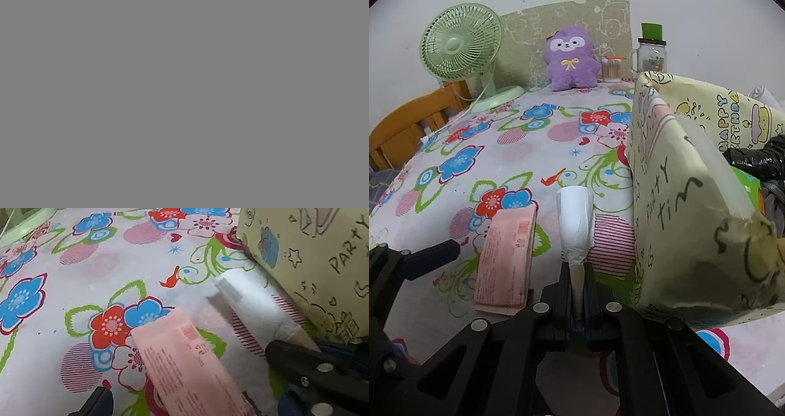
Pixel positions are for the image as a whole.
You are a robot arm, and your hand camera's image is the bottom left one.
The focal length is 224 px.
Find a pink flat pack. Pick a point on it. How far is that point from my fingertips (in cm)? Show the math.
Where the fingertips would meet: at (193, 386), depth ≈ 13.1 cm
Pink flat pack: at (194, 383), depth ≈ 12.4 cm
Forward = object depth − fingertip depth = 12.4 − 13.1 = -0.7 cm
Right of the fingertips ≈ 0.1 cm
Down from the fingertips ≈ -0.4 cm
Straight-line distance = √(forward² + right² + down²) = √((-0.7)² + 0.1² + (-0.4)²) = 0.8 cm
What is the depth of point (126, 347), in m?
0.148
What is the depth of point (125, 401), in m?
0.122
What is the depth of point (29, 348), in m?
0.150
